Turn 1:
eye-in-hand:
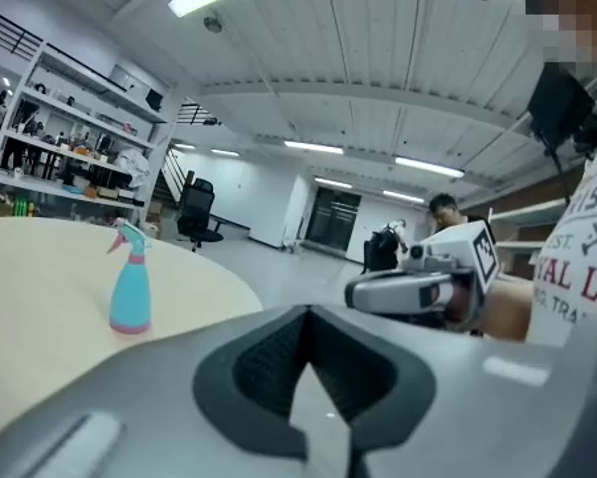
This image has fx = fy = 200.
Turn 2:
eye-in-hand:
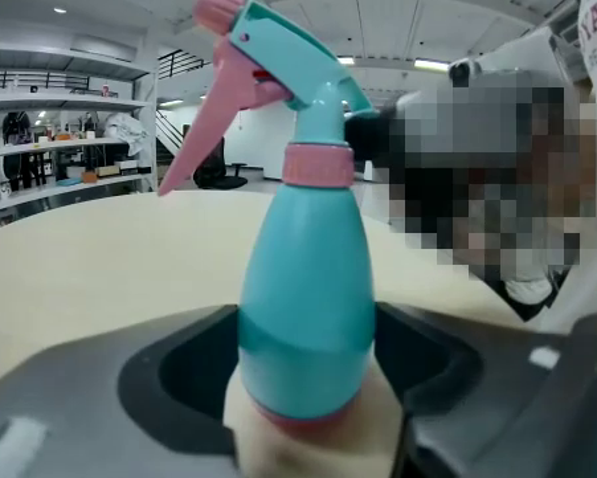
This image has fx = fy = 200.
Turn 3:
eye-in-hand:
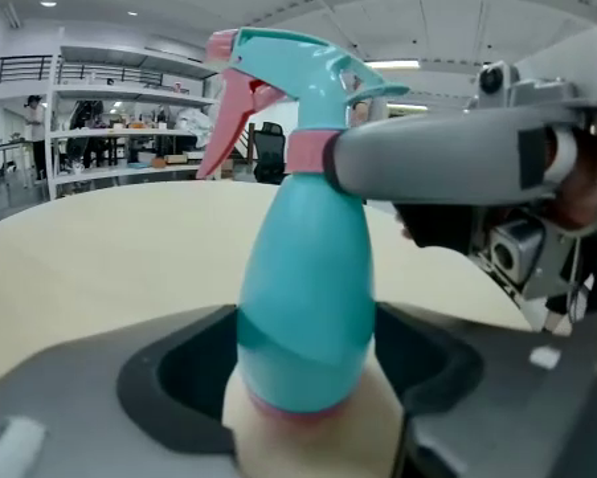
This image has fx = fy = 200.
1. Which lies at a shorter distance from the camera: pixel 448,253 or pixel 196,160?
pixel 448,253
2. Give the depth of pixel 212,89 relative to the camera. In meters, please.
2.13 metres
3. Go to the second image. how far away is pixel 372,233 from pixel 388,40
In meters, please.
3.66 metres
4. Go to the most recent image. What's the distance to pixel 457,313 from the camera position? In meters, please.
0.20 metres
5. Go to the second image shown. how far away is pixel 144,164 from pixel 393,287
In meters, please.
2.74 metres
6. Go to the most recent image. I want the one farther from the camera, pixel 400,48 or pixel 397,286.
pixel 400,48
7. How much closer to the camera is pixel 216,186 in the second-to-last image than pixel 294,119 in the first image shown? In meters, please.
1.24 metres
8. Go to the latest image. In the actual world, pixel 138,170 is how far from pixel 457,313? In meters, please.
2.51 metres
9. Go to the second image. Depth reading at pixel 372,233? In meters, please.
0.41 metres
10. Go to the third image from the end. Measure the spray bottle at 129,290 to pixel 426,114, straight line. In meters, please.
3.28 metres
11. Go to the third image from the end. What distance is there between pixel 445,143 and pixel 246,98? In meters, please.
3.56 metres
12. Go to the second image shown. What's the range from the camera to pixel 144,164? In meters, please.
1.94 metres
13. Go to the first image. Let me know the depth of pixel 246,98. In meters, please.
2.93 metres
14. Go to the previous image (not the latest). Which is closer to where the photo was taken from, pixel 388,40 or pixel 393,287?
pixel 393,287
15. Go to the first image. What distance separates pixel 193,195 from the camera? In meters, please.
2.60 metres
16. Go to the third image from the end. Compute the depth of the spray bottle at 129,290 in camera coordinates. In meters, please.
0.30 metres
